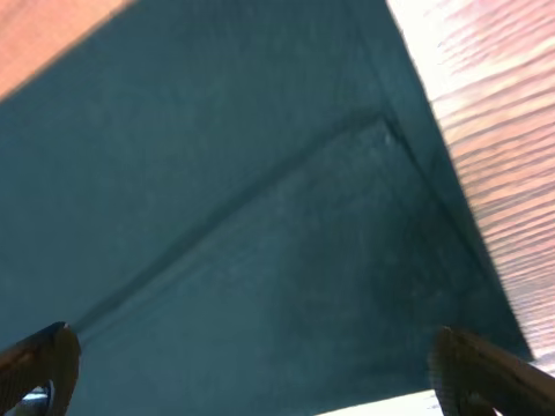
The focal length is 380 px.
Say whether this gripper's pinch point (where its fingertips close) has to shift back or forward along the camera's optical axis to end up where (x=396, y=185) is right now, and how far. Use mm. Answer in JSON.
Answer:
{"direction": "forward", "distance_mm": 138}

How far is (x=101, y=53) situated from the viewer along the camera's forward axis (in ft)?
0.902

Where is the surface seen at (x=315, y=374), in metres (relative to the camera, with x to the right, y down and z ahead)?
(0.026, 0.118, 0.268)

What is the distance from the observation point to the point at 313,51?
0.233 m

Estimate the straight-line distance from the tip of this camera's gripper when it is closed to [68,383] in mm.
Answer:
46

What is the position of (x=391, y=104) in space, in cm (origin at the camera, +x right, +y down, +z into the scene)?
(6.7, -6.1, 22.6)

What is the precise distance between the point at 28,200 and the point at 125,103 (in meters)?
0.135

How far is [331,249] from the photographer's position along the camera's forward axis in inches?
9.86

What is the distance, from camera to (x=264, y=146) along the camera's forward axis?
9.91 inches

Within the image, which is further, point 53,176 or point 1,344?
point 1,344

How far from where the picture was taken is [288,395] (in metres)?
0.276

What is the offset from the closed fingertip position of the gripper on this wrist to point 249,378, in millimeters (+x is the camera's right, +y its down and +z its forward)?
(-15, 95, 188)

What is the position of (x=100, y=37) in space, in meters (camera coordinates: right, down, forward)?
(-0.134, -0.129, 0.273)

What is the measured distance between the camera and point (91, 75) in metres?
0.280

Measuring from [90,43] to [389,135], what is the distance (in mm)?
230

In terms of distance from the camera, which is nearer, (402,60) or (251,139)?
(402,60)

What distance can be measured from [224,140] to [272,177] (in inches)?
1.67

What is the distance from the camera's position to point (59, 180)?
0.305 metres

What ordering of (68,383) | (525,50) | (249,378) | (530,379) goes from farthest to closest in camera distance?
(249,378), (525,50), (68,383), (530,379)

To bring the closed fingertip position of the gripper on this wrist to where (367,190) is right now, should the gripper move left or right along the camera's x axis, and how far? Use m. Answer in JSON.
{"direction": "right", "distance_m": 0.062}

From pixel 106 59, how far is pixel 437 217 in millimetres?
257

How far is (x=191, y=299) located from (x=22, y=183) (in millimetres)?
187

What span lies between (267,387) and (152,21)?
11.03 inches

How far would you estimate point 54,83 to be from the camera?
0.291m

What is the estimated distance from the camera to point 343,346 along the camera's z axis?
0.259m

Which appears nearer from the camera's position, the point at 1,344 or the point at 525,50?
the point at 525,50

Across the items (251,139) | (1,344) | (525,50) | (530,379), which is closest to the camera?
(530,379)
